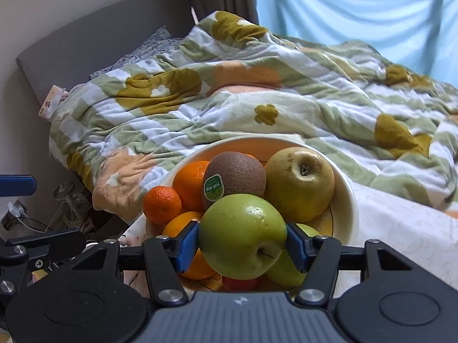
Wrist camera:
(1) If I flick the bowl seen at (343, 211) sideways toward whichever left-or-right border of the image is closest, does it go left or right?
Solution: right
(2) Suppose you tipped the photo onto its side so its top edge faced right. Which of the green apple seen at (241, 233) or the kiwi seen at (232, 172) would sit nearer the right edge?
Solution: the kiwi
